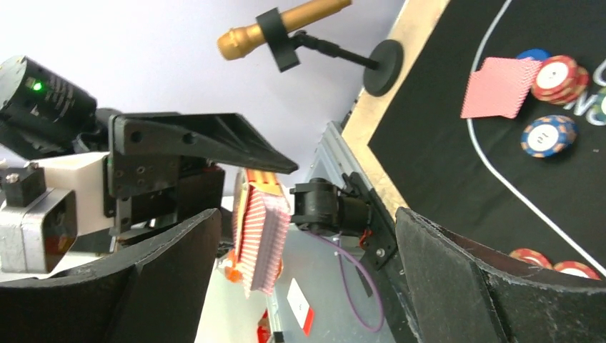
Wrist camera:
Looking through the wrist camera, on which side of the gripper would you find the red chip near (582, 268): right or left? right
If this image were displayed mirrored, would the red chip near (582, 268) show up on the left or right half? left
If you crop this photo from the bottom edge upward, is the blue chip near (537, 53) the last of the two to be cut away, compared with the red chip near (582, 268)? yes
